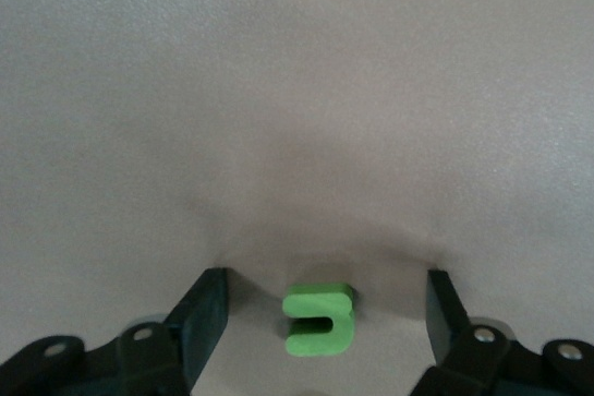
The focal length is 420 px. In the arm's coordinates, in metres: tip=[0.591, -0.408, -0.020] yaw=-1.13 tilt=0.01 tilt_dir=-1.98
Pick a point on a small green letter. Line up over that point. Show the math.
Small green letter: at (317, 320)
Where the gripper would land: (325, 300)
Offset right in the image ≈ -0.002 m
Offset up in the image ≈ 0.000 m
Image right, in the arm's axes = (cos(yaw), sin(yaw)) = (cos(-1.13), sin(-1.13)) = (0.427, -0.904)
Image up, in the arm's axes = (-sin(yaw), cos(yaw)) = (0.904, 0.427)
Move = offset right × image right + offset up × image up = -0.002 × (0.427, -0.904) + 0.000 × (0.904, 0.427) = (-0.001, 0.002) m
Target = tip + move = (0.591, -0.408) + (-0.001, 0.002) = (0.590, -0.406) m
Length of the move = √((-0.001)² + 0.002²) = 0.002 m
Lined up before moving (within 0.02 m)? 0.002 < 0.02, so yes
